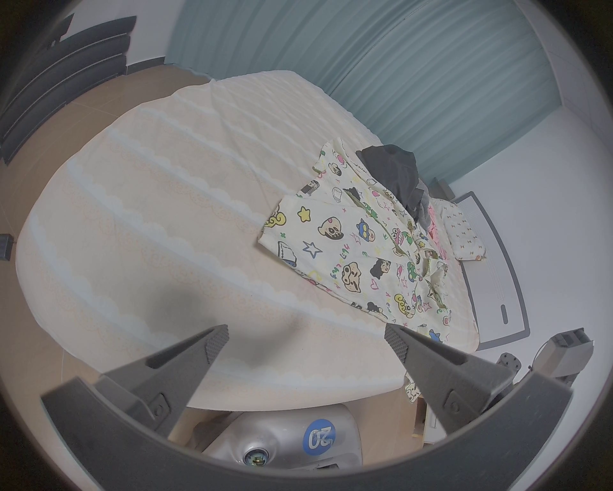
nearer to lens (the spot at pixel (363,123) / the spot at pixel (375,307)):
the spot at pixel (375,307)
nearer to lens (the spot at pixel (316,137) / the spot at pixel (290,326)):
the spot at pixel (290,326)
nearer to lens (the spot at pixel (170,205) / the spot at pixel (155,271)):
the spot at pixel (155,271)
the spot at pixel (349,355) distance to camera:
0.18 metres
